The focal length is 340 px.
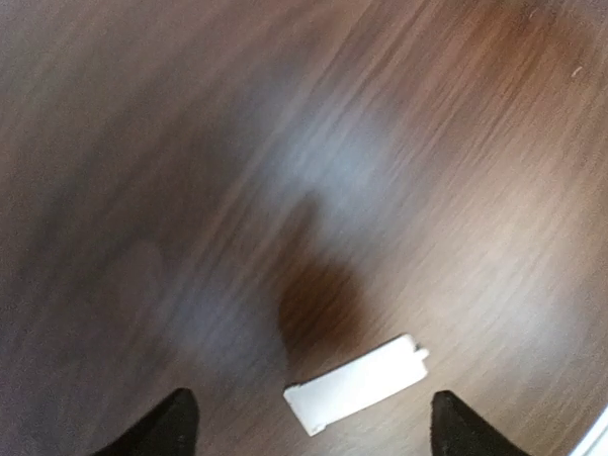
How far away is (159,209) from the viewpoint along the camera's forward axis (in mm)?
151

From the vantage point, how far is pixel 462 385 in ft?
0.460

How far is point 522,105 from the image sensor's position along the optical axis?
5.50 inches

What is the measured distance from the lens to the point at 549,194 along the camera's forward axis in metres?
0.138

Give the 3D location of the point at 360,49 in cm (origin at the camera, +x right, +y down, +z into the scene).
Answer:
(2.7, -8.5, 14.5)

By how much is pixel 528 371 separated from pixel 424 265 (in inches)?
3.33

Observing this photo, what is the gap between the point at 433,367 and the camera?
0.141 metres

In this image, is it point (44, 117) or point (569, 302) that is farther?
point (44, 117)

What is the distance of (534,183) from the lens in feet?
0.456

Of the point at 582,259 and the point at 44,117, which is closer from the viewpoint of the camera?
the point at 582,259

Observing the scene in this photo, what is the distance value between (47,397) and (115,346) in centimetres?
8.1

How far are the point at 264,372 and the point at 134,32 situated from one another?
0.193m

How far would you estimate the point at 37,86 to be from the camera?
15.9 centimetres

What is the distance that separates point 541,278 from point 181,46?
216 millimetres

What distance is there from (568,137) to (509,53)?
0.177ft

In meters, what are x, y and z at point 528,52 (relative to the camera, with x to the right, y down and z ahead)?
(0.120, -0.096, 0.139)

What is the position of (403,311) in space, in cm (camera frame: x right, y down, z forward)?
(4.4, 3.7, 14.3)

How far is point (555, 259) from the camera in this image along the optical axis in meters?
0.138

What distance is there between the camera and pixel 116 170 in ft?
0.502

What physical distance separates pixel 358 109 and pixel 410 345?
0.108 m
